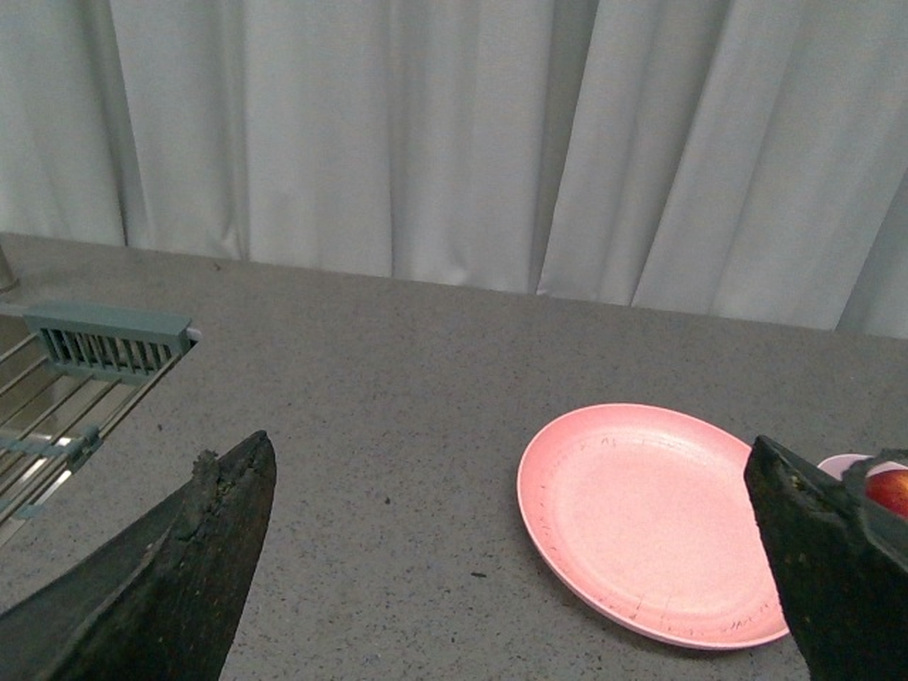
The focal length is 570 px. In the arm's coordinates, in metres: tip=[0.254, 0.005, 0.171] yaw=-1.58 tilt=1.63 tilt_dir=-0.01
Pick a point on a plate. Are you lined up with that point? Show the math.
Plate: pixel (646, 517)
Going straight down, the gripper lands: below the picture
Error right in the picture ≈ 0.150 m
Error up in the picture ≈ 0.259 m
Picture right, in the arm's axes = (cos(yaw), sin(yaw)) = (cos(-1.58), sin(-1.58)) = (-0.009, -1.000)
Picture up, in the arm's axes = (-sin(yaw), cos(yaw)) = (1.000, -0.009)
Move = error right × picture right + error up × picture up = 0.150 × (-0.009, -1.000) + 0.259 × (1.000, -0.009) = (0.258, -0.152) m
Target = tip + move = (0.254, 0.005) + (0.258, -0.152) = (0.512, -0.147) m
Distance to move = √(0.258² + (-0.152)²) = 0.299 m
Lined up (within 0.02 m)? 0.299 ≥ 0.02, so no
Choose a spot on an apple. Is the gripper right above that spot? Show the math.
Apple: pixel (890, 488)
Going straight down, the gripper lands: below the picture
Error right in the picture ≈ 0.313 m
Error up in the picture ≈ 0.237 m
Picture right, in the arm's axes = (cos(yaw), sin(yaw)) = (cos(-1.58), sin(-1.58)) = (-0.009, -1.000)
Picture up, in the arm's axes = (-sin(yaw), cos(yaw)) = (1.000, -0.009)
Move = error right × picture right + error up × picture up = 0.313 × (-0.009, -1.000) + 0.237 × (1.000, -0.009) = (0.234, -0.315) m
Target = tip + move = (0.254, 0.005) + (0.234, -0.315) = (0.488, -0.310) m
Distance to move = √(0.234² + (-0.315)²) = 0.392 m
Lined up (within 0.02 m)? 0.392 ≥ 0.02, so no
